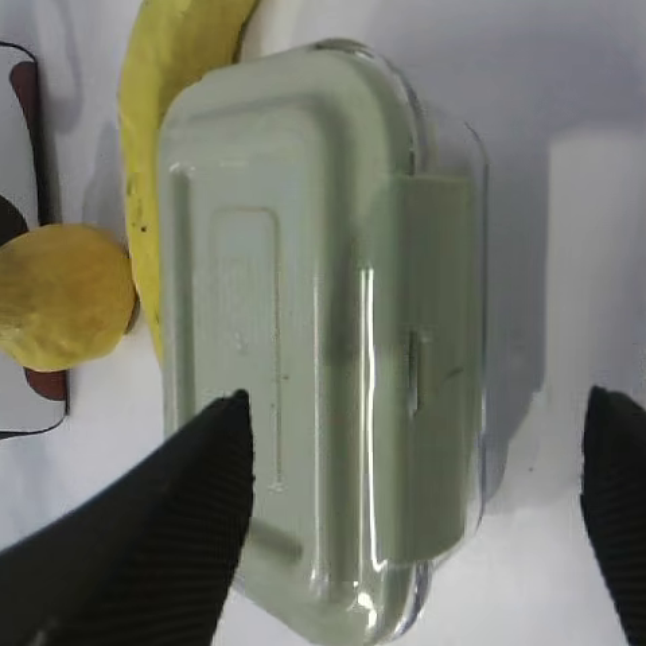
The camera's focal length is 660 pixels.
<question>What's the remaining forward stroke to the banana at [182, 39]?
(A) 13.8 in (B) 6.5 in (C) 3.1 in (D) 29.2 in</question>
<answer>B</answer>
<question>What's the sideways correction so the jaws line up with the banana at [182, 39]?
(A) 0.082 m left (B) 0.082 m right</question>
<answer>A</answer>
